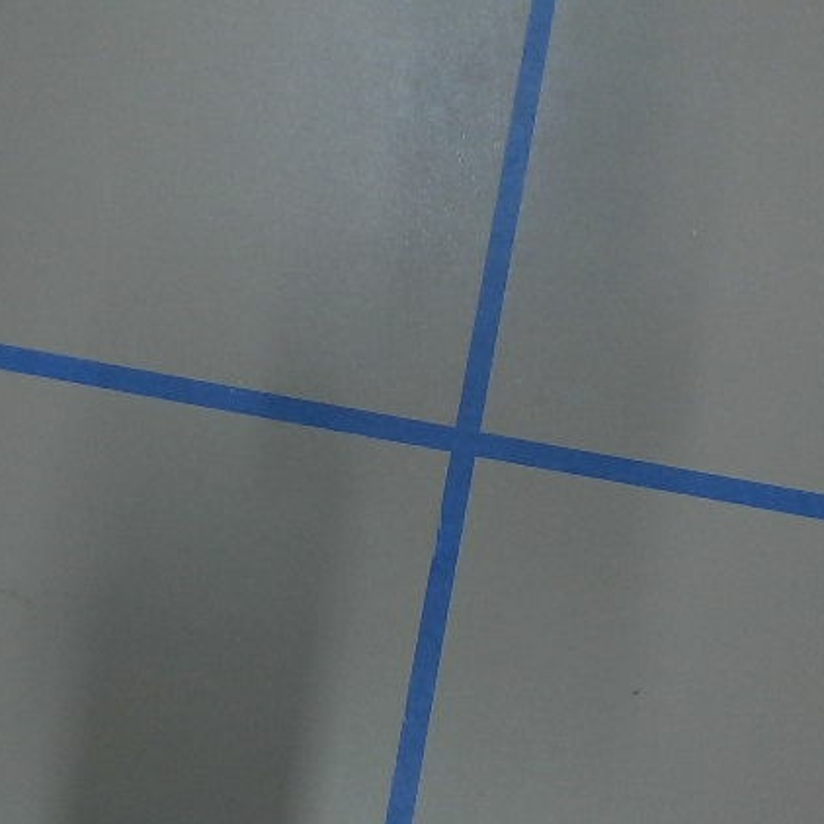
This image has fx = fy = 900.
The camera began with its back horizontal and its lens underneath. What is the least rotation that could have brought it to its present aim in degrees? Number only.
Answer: 9
